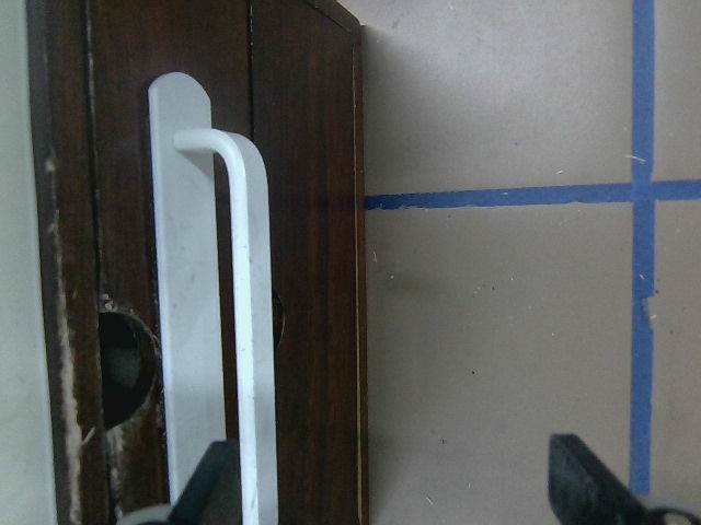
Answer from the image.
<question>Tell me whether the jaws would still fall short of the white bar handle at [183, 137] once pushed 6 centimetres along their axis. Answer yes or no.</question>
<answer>no</answer>
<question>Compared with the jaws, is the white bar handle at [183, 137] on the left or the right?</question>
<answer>left</answer>
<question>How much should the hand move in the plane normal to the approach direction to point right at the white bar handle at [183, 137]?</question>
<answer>7.2 centimetres to the left / 10.1 centimetres up</answer>
